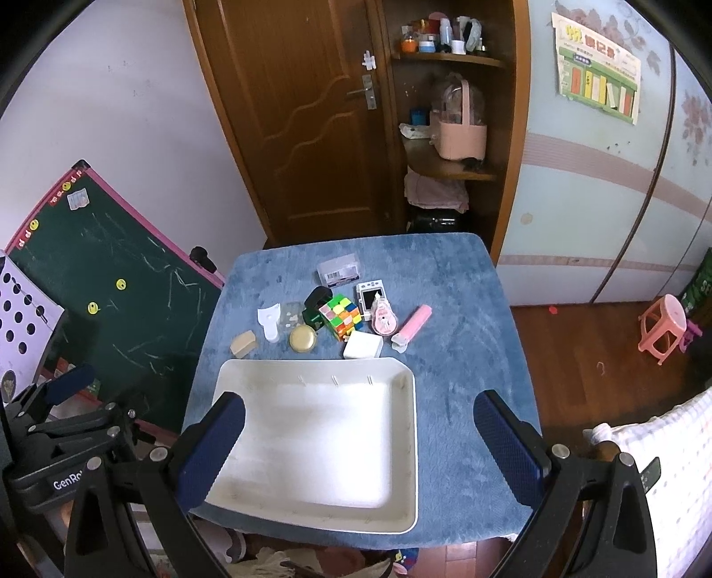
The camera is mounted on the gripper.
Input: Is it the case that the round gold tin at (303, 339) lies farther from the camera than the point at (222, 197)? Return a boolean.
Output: False
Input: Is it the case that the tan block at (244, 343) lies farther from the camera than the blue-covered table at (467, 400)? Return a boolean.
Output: True
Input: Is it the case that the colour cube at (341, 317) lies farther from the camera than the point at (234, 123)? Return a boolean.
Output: False
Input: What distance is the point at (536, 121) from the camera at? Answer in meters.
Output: 0.521 m
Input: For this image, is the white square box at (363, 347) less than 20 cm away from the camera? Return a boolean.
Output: False
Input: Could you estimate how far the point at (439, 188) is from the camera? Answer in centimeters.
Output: 109.3 cm
